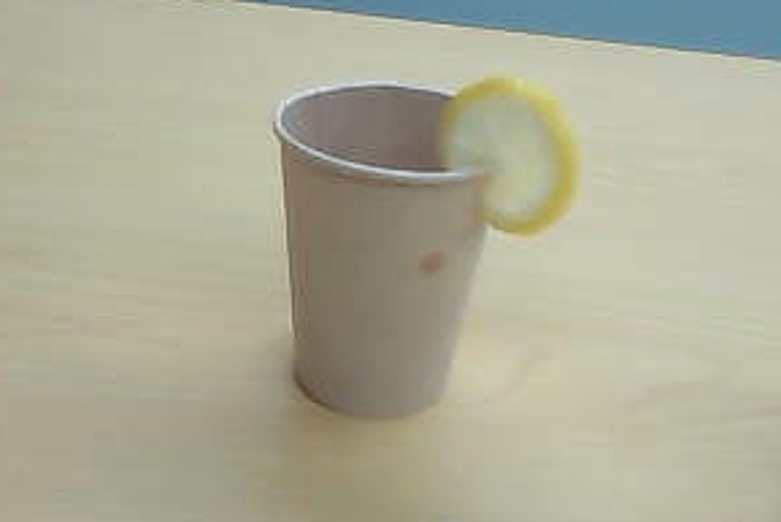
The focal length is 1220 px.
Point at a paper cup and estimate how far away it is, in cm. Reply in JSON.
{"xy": [382, 225], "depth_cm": 36.3}
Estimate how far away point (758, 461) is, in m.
0.407
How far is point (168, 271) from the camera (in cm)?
47.1
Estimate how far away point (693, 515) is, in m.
0.378
